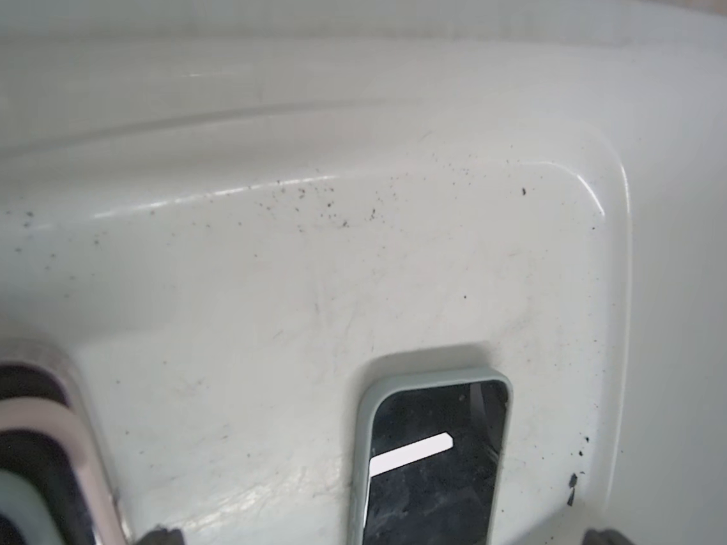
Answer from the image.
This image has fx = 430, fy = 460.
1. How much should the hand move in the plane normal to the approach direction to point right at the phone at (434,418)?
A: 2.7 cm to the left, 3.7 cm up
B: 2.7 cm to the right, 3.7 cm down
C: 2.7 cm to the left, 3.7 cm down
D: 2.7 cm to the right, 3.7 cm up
B
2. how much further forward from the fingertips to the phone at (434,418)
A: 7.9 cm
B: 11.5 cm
A
